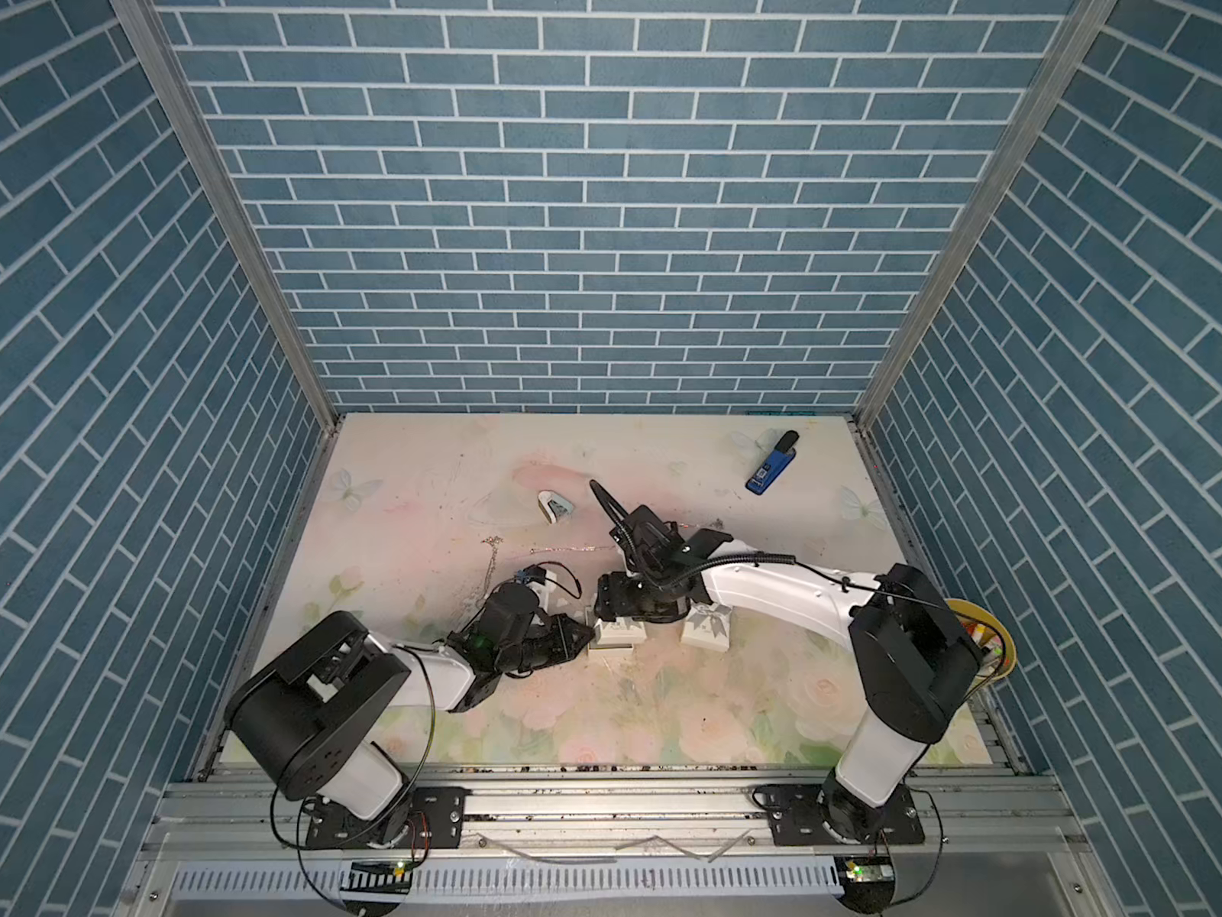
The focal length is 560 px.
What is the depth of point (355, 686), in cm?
46.7
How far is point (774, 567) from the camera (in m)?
0.58
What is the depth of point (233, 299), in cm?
94.3
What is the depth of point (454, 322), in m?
1.09
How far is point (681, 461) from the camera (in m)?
1.16
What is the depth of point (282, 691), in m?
0.47
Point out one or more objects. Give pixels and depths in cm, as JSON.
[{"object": "blue black stapler", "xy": [783, 451], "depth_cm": 112.1}, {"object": "aluminium front rail", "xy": [990, 817], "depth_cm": 77.4}]
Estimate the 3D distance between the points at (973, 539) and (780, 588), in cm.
60.4
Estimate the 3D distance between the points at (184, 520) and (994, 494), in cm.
123.8
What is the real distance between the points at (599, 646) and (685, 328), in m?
0.62
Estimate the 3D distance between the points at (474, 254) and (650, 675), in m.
0.76
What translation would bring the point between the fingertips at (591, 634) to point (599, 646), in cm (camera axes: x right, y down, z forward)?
1.1, 1.3, -1.6
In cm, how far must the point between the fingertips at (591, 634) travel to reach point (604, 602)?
10.8
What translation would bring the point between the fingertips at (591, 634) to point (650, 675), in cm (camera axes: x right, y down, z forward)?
9.2, 6.2, -0.4
